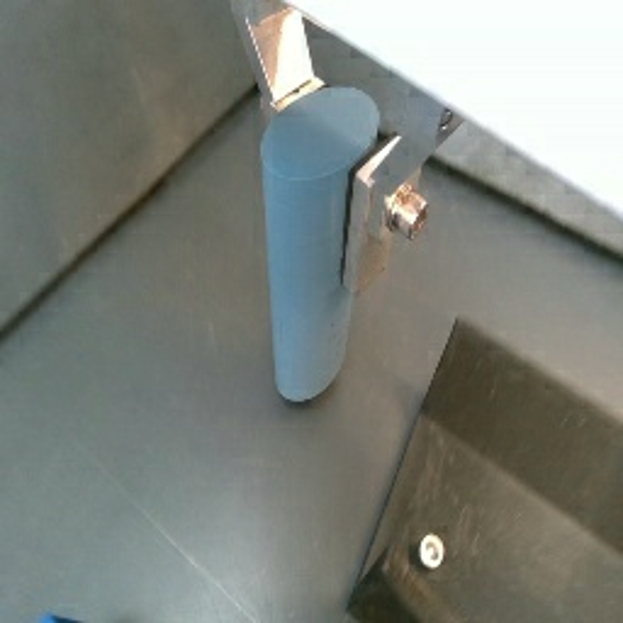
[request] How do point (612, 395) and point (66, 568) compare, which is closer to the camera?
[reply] point (66, 568)
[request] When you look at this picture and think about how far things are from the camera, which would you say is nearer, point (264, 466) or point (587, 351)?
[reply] point (264, 466)
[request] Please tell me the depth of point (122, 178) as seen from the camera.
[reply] 25.3 cm
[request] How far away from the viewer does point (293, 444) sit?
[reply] 19.0 cm
